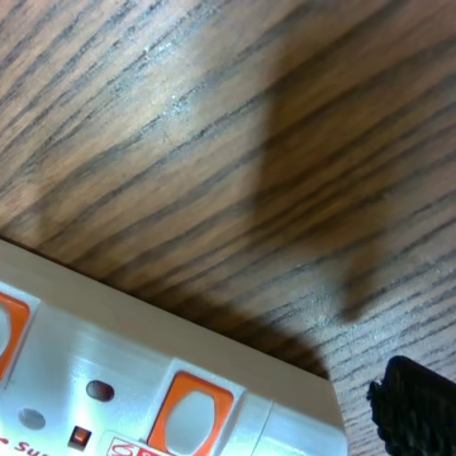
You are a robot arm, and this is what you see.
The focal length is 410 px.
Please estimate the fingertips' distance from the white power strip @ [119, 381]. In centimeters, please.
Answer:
The distance separating the white power strip @ [119, 381] from the fingertips is 1.6 cm.
